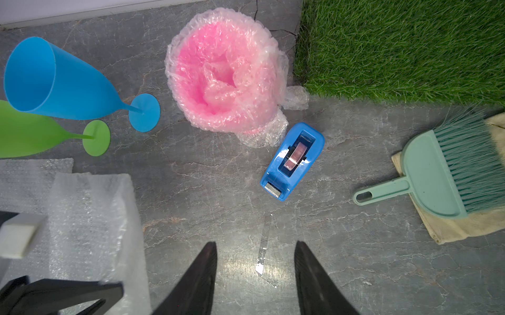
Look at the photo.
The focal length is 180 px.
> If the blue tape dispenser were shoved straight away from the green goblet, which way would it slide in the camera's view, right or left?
right
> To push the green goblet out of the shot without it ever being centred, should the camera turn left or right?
right
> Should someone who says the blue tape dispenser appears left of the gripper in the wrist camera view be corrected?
yes
